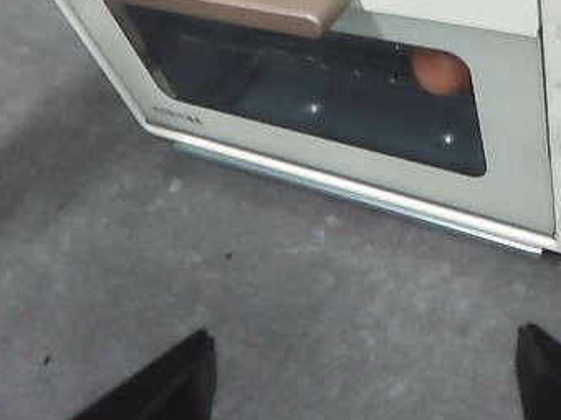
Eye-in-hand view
Query: If the long beige handle at pixel (272, 2) and the cream TOSHIBA toaster oven at pixel (470, 5) exchange spots in this image, where does the cream TOSHIBA toaster oven at pixel (470, 5) sit relative to the long beige handle at pixel (272, 2), left or right?
a. right
b. left
Result: b.
Query: From the wrist camera's view, if the gripper slides right, is it moving toward or away from the cream TOSHIBA toaster oven at pixel (470, 5)?
a. away from
b. toward
Result: b.
